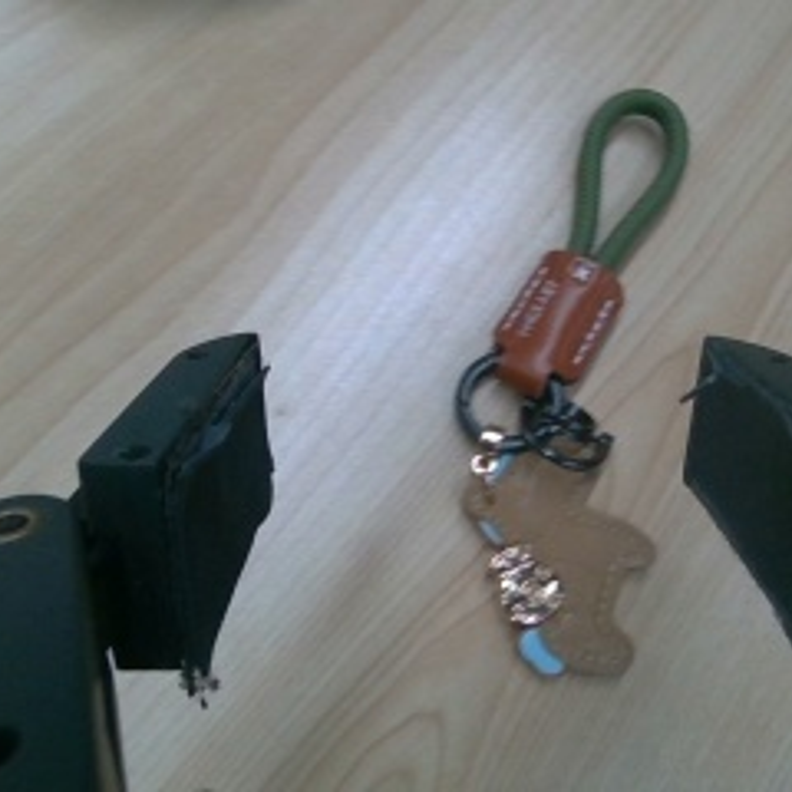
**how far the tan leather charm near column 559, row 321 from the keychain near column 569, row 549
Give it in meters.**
About 0.06 m apart.

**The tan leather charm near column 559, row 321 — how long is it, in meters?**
Roughly 0.04 m.

